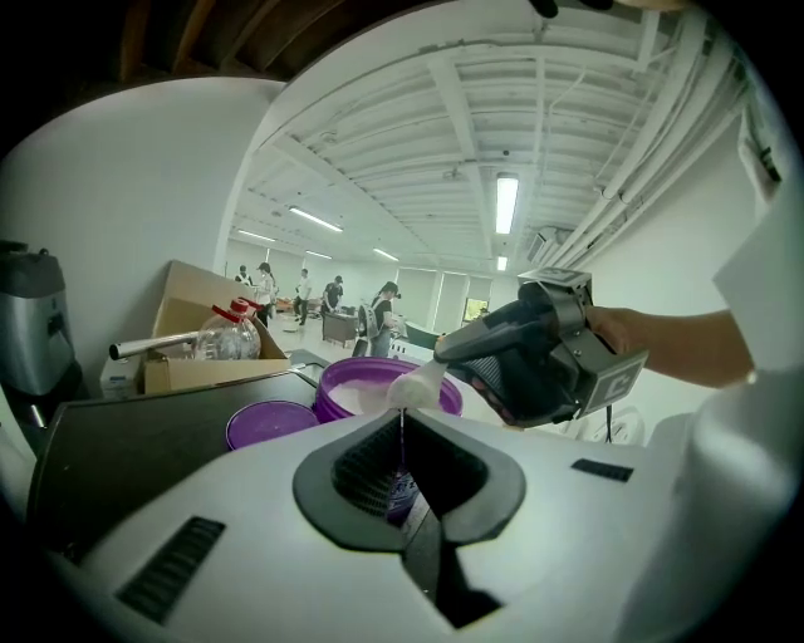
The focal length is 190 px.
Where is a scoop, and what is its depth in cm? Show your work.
Pixel: (417, 389)
Edges: (391, 384), (440, 384)
Span in pixels = 440 - 391 = 49 px
True span ≈ 4.5 cm
Distance = focal length * true span / span in pixels = 190 * 4.5 / 49 = 17.4 cm
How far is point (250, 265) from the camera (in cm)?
431.0
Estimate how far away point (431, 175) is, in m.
1.931
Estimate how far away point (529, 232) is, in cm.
267.2
